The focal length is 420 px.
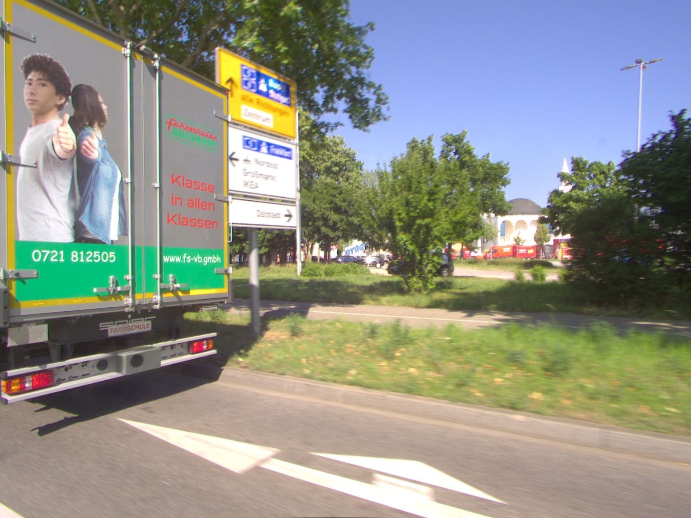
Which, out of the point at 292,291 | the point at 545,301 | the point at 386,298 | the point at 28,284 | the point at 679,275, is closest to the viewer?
the point at 28,284

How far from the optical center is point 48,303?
3298 mm

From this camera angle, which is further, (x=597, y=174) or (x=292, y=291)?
(x=597, y=174)

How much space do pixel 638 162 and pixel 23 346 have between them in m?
14.4

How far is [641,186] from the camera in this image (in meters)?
11.2

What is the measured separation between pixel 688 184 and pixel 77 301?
1246 cm

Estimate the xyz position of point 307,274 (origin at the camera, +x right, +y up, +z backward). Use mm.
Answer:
(-2332, -936, -25937)

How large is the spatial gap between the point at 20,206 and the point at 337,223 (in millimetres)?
38191

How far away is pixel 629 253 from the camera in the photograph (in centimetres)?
1088

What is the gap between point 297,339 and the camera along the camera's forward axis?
760cm

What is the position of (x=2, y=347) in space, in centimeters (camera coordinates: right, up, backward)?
(-379, -94, -456)

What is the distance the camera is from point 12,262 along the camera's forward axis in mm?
3137

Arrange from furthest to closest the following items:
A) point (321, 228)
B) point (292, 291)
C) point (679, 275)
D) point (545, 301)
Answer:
1. point (321, 228)
2. point (292, 291)
3. point (545, 301)
4. point (679, 275)

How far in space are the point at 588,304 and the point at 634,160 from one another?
406 centimetres

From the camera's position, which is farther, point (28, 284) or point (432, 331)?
point (432, 331)

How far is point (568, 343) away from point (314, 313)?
6945 millimetres

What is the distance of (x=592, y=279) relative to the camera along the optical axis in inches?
458

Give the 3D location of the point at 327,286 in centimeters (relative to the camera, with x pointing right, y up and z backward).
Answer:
(-83, -120, -1901)

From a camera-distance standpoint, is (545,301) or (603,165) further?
(603,165)

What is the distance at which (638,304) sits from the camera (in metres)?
11.3

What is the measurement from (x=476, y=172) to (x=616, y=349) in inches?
609

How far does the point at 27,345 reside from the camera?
19.5 ft

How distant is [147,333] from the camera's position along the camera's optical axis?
4390mm
